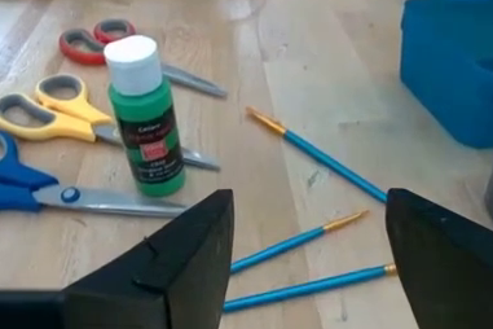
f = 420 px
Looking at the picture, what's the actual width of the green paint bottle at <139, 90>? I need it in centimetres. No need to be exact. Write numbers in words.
three centimetres
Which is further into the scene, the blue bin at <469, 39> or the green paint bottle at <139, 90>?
the blue bin
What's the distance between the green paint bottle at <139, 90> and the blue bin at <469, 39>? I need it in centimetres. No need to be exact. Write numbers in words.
thirty centimetres
